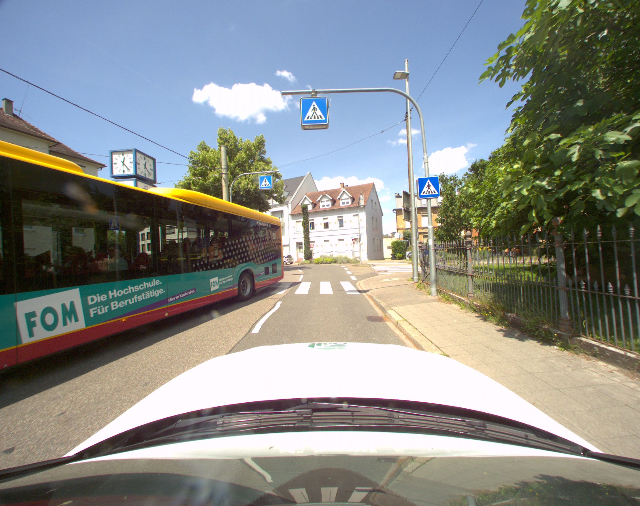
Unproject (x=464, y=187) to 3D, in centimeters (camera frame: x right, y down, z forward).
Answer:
(384, -174, 658)

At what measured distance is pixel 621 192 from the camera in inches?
99.6

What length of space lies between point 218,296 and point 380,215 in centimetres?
4231

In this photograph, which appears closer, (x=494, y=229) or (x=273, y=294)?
(x=494, y=229)

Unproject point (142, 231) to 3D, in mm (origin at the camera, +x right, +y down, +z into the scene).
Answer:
(-5287, -587, 6941)

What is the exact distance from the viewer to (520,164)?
3.05 meters

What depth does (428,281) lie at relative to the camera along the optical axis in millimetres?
7899

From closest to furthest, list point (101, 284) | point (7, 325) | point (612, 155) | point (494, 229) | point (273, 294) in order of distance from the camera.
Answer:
point (612, 155) → point (7, 325) → point (101, 284) → point (494, 229) → point (273, 294)

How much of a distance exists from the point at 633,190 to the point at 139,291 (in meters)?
6.90

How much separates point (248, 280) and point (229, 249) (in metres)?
1.62

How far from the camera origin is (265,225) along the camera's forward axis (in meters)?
9.46

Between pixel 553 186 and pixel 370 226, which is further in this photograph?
pixel 370 226

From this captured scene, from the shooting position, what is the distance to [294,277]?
1505cm

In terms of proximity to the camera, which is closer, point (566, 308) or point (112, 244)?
point (566, 308)

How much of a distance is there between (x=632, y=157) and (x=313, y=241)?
38316mm

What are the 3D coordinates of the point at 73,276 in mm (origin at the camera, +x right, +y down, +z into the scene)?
(-4303, 414, 4107)

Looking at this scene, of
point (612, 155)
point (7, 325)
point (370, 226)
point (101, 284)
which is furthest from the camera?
point (370, 226)

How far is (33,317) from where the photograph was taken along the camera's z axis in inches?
119

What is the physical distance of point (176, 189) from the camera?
17.9 ft

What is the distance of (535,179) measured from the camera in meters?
2.76

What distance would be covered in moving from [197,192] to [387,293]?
6.48 meters

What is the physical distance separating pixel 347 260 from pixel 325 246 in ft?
32.6

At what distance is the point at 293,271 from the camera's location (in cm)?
1978
